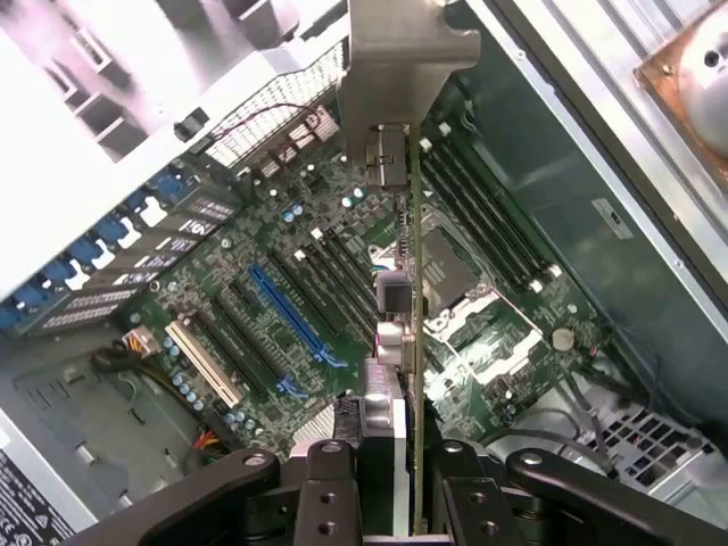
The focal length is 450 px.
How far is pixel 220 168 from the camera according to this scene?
323 millimetres

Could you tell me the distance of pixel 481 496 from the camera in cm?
8.6

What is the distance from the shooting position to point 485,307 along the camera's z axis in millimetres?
379

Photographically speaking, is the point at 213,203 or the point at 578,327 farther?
the point at 578,327

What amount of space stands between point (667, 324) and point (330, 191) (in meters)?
0.263

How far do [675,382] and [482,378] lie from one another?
0.512 ft

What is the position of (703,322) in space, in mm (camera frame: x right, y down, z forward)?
(188, 24, 244)

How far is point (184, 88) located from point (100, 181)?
7.81 inches

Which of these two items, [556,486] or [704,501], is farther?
[704,501]

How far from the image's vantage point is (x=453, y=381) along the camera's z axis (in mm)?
383

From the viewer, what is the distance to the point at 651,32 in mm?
397

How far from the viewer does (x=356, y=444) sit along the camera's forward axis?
115 mm

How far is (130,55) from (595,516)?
0.454 meters

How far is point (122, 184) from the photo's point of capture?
225 millimetres

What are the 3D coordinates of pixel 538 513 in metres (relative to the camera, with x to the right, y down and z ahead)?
(0.038, 0.051, 0.097)

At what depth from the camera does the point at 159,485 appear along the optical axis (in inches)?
11.64

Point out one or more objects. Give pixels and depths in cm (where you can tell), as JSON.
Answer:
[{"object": "gpu", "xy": [398, 294]}, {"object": "motherboard", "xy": [286, 307], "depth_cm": 37.0}]
